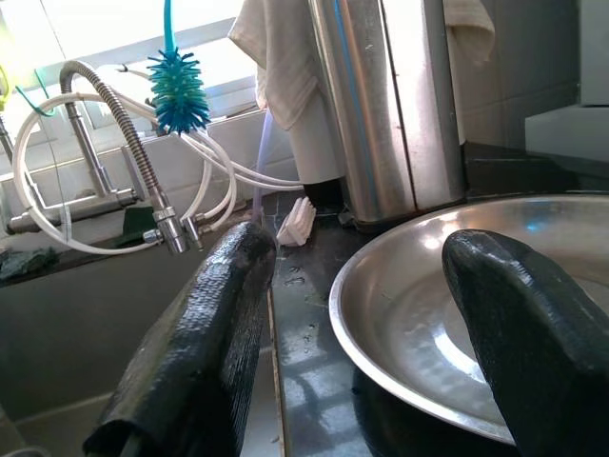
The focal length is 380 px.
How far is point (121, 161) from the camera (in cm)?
51.8
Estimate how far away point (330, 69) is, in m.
0.319
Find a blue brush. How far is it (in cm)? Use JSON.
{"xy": [183, 109], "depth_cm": 39.0}
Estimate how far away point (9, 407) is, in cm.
53.0
